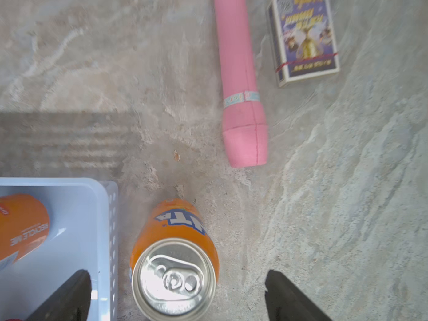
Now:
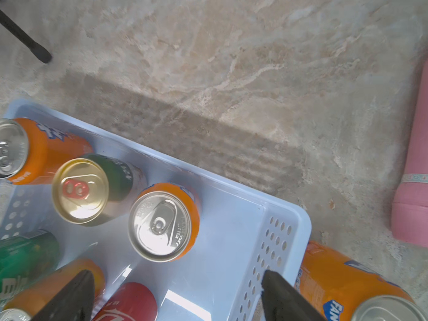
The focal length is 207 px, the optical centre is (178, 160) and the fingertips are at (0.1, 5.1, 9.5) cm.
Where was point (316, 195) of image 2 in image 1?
[160, 152]
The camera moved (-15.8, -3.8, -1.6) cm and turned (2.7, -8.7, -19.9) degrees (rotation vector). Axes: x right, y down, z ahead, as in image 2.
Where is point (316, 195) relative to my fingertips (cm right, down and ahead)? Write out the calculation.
In image 1: (160, 152)
Lens distortion: small
Without the rotation = (160, 152) rotated by (-2.7, 8.7, 19.9) degrees = (193, 161)
Disparity in x = 193 - 316 = -123 px
Pixels from centre = 193 - 178 = 15 px
Depth = (focal length * move right - pixels from centre * move ahead) / disparity = (207 * (-15.8) - 15 * (-1.6)) / (-123) = (-3270.6 - (-24)) / (-123) = -3246.6 / (-123) = 26.4 cm
Right of the camera ~ 17.7 cm
Down from the camera ~ 4.2 cm
Offset = (right, down, depth) - fingertips = (17.7, 4.2, 26.4) - (0.1, 5.1, 9.5) = (17.6, -0.9, 16.9) cm
Would the fingertips close on that exact spot? no
